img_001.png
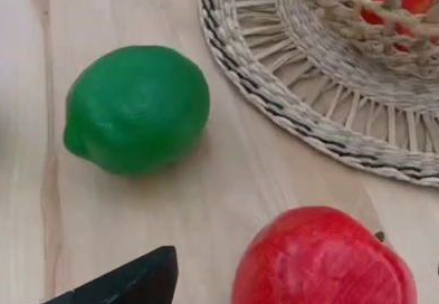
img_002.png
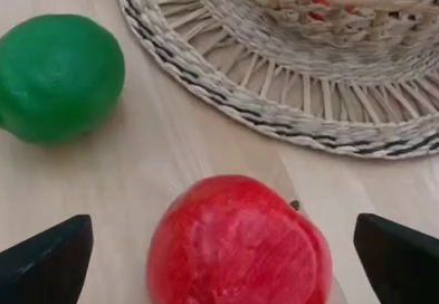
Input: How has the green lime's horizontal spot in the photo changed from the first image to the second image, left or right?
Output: Left
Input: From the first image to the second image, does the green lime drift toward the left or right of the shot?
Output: Left
